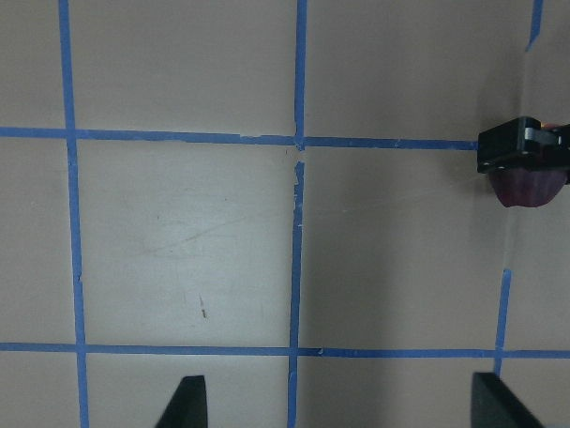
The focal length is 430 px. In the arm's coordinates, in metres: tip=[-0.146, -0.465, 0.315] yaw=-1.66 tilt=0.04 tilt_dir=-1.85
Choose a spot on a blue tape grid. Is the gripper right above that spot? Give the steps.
Blue tape grid: pixel (69, 133)
Going straight down, the gripper lands at: (304, 244)
Gap right in the picture ≈ -0.243 m
Gap up in the picture ≈ 0.123 m
Picture right, in the arm's axes = (cos(yaw), sin(yaw)) = (cos(-1.66), sin(-1.66)) = (-0.089, -0.996)
Picture up, in the arm's axes = (-sin(yaw), cos(yaw)) = (0.996, -0.089)
Move = gap right * picture right + gap up * picture up = -0.243 * (-0.089, -0.996) + 0.123 * (0.996, -0.089) = (0.144, 0.231) m
Goal = tip + move = (-0.146, -0.465) + (0.144, 0.231) = (-0.002, -0.234) m
Distance to move = sqrt(0.144^2 + 0.231^2) = 0.272 m
Lined up (within 0.02 m)? 0.272 >= 0.02, so no
